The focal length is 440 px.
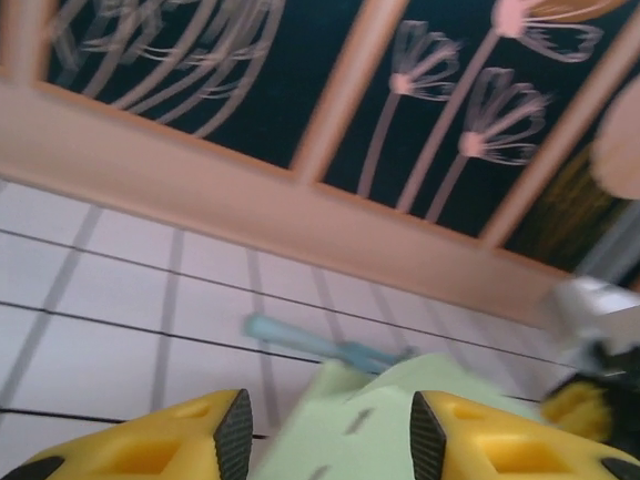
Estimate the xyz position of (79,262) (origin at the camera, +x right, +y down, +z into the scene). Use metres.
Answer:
(-0.242, 0.022, 0.441)

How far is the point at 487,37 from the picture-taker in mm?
566

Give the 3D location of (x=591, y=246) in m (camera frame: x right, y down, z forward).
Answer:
(0.504, 0.012, 0.801)

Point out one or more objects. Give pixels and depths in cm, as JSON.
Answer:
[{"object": "green panel", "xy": [383, 426], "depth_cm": 24.5}]

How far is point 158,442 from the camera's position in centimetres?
7.0

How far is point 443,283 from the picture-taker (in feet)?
2.513

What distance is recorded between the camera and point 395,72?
566 millimetres

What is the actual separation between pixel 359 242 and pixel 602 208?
44.3cm

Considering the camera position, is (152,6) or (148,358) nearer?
(148,358)

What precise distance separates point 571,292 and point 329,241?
47.3 centimetres

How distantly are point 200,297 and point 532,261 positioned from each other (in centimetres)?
60.8

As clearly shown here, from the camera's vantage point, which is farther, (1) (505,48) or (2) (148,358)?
(1) (505,48)

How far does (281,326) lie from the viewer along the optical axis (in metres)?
0.458

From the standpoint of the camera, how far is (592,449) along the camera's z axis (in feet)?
0.210

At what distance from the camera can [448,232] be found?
0.713 m

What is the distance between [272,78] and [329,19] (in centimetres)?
9.6

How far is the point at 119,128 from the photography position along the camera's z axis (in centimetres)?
53.5
